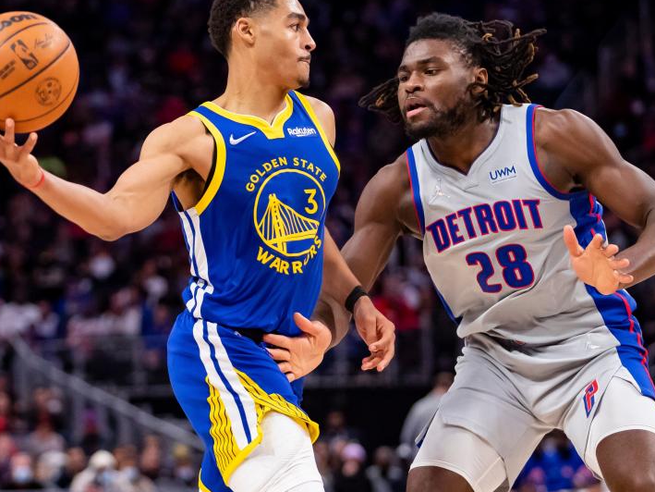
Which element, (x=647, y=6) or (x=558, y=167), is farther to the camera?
(x=647, y=6)

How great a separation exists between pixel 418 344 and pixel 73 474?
175 inches

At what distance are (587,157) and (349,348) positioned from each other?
10088 millimetres

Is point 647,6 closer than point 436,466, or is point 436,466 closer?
point 436,466

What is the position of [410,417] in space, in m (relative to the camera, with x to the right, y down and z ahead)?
(0.87, 1.78, 13.65)

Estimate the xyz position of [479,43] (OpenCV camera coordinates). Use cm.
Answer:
(69, -91, 592)

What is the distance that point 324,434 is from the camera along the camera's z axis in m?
14.9

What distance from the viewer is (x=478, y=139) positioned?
585 cm

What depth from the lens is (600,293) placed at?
5.64 metres

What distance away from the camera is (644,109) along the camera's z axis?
62.6 feet

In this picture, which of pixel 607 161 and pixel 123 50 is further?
pixel 123 50

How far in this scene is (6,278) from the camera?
18.0 meters

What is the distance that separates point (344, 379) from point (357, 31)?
8.27 m

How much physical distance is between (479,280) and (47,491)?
8.24m

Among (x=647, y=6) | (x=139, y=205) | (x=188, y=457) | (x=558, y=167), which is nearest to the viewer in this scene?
(x=139, y=205)

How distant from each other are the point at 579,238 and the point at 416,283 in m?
11.4

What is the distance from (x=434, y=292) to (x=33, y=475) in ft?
19.1

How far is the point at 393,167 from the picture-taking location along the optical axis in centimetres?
605

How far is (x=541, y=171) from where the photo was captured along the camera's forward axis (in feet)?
18.5

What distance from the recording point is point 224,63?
21.3m

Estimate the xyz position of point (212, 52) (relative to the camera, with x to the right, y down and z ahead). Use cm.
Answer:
(-194, -325, 2205)

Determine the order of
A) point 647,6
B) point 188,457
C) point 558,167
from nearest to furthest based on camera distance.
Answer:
point 558,167
point 188,457
point 647,6

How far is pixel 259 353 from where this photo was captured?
5.00 meters
